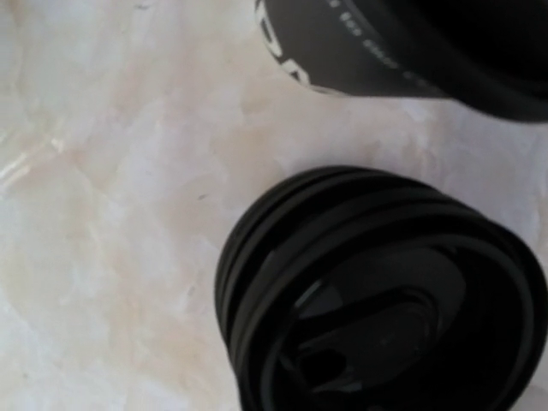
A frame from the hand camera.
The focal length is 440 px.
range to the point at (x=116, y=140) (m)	0.15
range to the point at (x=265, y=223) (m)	0.13
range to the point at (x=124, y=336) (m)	0.16
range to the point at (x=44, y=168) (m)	0.15
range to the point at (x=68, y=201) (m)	0.15
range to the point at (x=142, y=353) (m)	0.17
